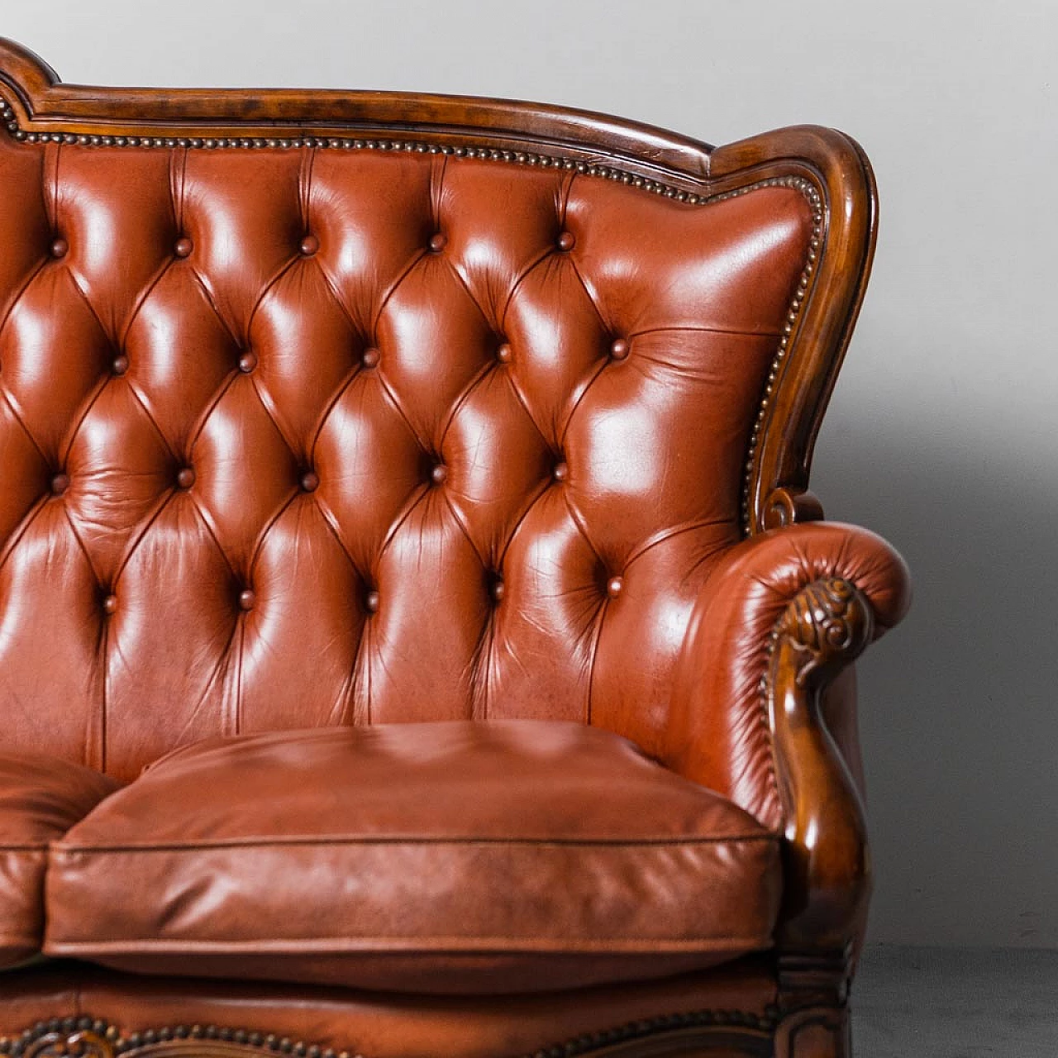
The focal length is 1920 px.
* **the leather arm padding measured width:** 0.15 m
* **physical length of the second leather seat cushion near (415, 864):** 0.53 m
